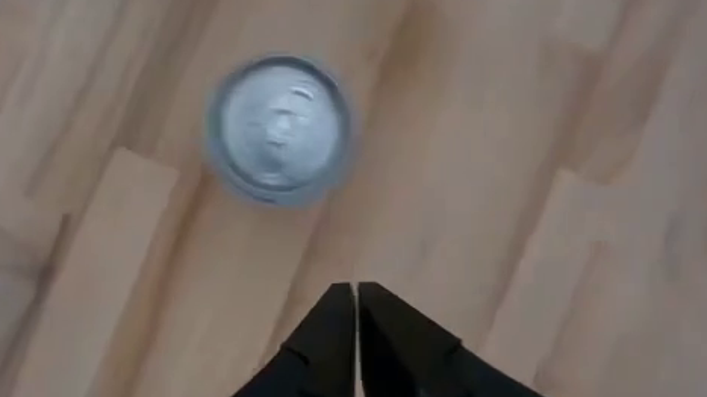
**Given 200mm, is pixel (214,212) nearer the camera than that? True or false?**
false

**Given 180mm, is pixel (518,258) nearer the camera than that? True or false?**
false

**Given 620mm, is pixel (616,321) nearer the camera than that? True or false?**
true

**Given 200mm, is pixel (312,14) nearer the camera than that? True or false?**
false

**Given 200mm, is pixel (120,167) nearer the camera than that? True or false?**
false

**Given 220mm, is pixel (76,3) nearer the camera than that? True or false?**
false

